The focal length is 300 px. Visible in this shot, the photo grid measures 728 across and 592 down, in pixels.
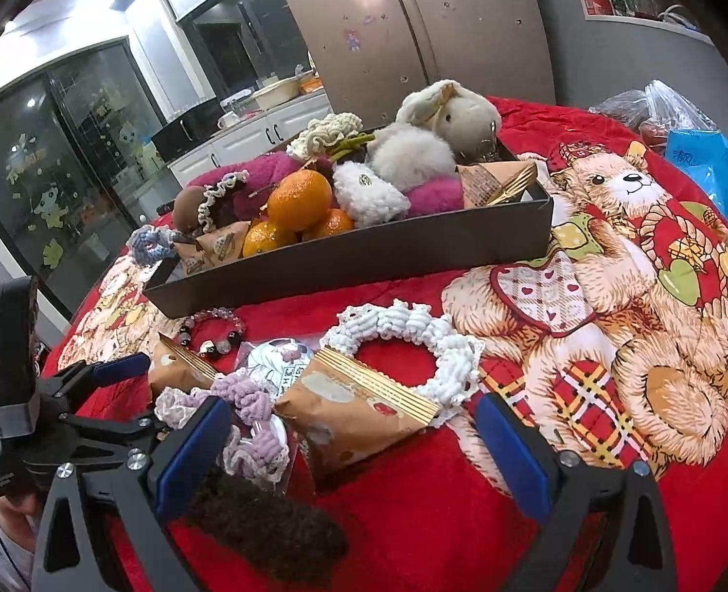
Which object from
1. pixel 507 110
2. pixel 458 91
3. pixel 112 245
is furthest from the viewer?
pixel 112 245

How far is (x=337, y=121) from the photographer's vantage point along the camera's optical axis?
0.632ft

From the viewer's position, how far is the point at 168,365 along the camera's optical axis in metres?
0.145

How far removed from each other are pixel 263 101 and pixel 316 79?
13.33 inches

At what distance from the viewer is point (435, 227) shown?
15.1 cm

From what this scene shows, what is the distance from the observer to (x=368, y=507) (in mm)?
95

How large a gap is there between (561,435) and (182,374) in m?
0.189

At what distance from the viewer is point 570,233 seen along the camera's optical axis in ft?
0.516

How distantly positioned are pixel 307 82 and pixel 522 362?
6.061 feet

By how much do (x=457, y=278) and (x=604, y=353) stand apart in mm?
92

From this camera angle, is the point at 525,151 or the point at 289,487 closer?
the point at 289,487

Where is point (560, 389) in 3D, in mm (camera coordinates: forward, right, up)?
(102, 84, -38)

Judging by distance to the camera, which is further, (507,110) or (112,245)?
(112,245)

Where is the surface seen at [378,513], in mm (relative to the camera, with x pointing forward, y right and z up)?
(92, 6, -83)

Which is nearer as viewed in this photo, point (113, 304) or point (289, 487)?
point (289, 487)

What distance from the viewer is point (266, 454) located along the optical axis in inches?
4.12

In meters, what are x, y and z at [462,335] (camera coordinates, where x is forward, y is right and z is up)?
(0.138, 0.048, -0.019)

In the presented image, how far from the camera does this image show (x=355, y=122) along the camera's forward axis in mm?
203

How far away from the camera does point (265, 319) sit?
0.630 feet

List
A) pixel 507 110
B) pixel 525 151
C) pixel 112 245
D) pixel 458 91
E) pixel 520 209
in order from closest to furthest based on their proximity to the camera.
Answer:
pixel 520 209 → pixel 458 91 → pixel 525 151 → pixel 507 110 → pixel 112 245

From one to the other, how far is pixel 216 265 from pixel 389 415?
178 mm

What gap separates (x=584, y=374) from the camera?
0.101 m

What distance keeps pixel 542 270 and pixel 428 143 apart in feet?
0.337
